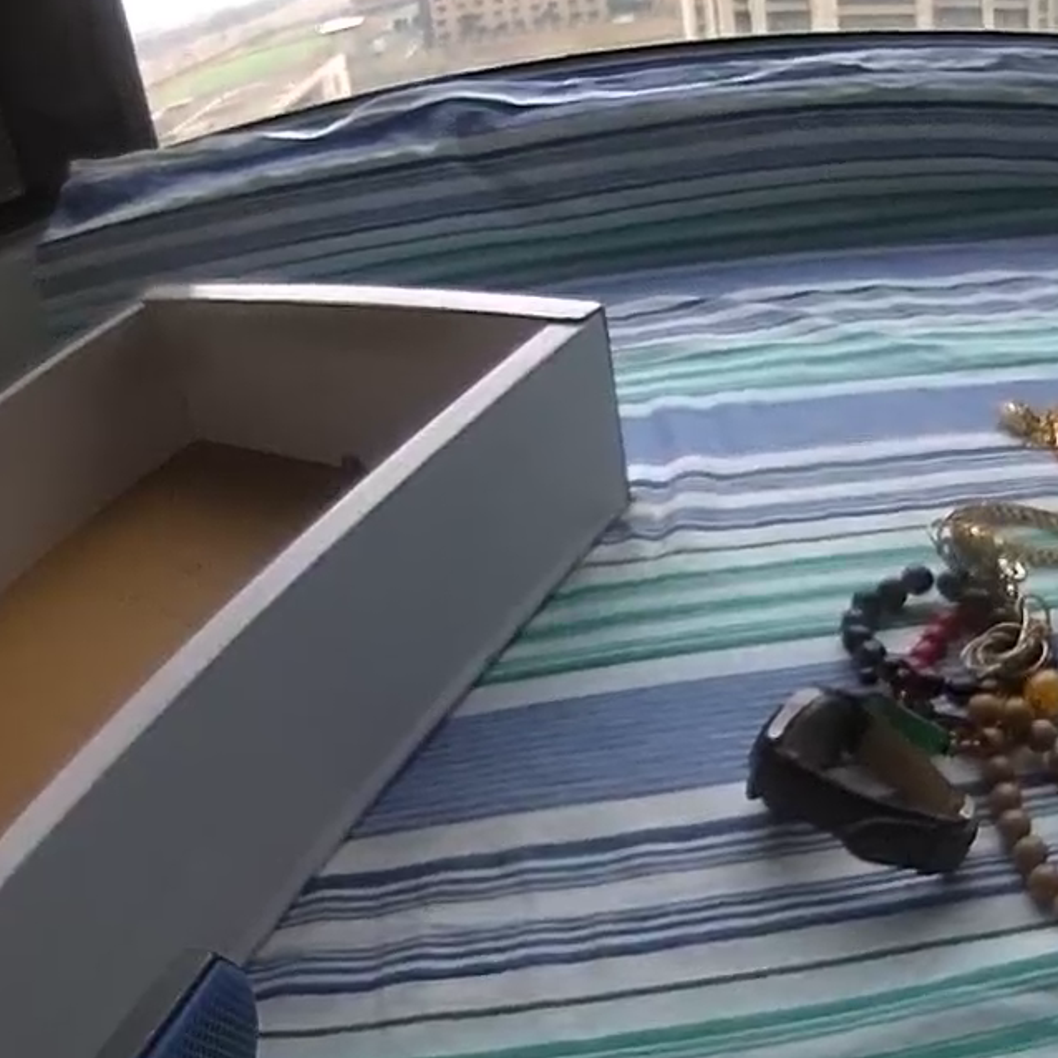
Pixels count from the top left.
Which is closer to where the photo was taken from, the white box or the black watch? The black watch
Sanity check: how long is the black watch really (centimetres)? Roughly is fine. 7 cm
